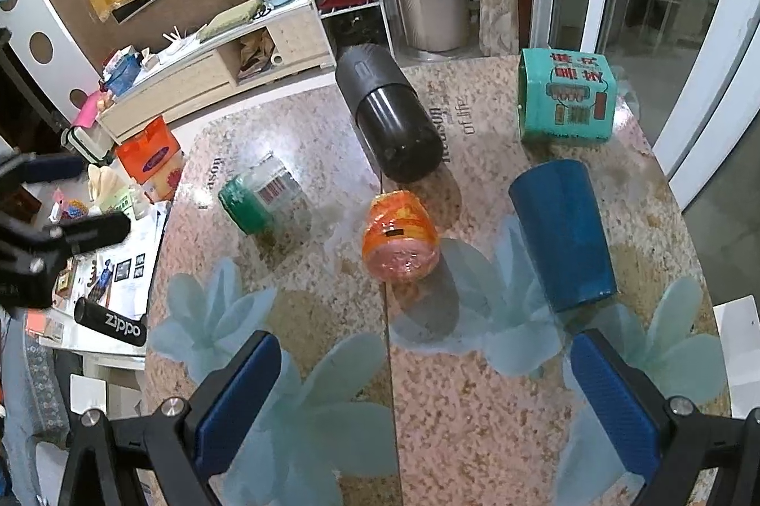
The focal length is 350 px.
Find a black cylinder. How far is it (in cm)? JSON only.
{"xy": [389, 115], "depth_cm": 32.0}
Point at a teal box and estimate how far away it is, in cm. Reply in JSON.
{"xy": [566, 98], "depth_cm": 28.5}
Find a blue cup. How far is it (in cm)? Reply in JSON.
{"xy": [564, 236], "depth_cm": 25.2}
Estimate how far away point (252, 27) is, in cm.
133.0
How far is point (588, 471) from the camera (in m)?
0.215
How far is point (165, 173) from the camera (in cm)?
71.9
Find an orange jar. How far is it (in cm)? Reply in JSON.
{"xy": [400, 239], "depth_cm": 26.0}
